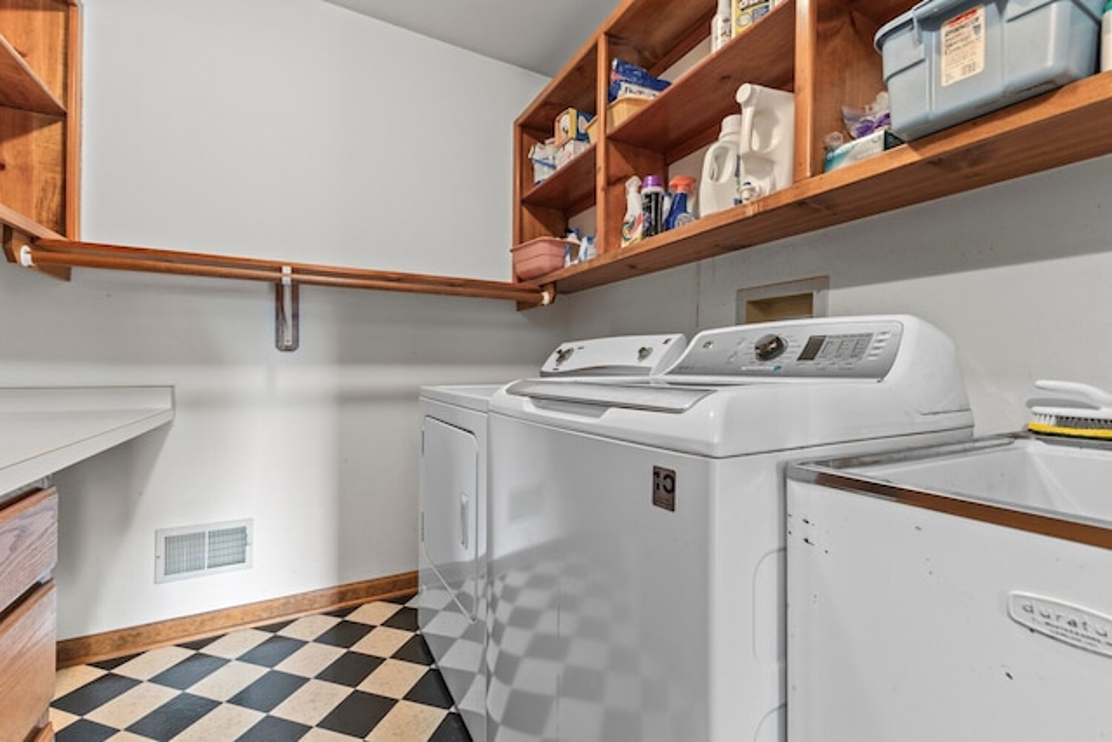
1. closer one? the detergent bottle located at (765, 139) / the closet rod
The detergent bottle
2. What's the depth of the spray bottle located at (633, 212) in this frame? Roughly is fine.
~2.1 metres
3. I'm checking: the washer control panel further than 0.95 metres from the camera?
Yes
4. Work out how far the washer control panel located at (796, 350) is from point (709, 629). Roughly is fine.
~0.7 metres
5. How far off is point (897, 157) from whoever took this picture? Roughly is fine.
~1.2 metres
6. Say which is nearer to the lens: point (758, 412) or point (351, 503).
Point (758, 412)
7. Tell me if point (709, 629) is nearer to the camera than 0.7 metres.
No
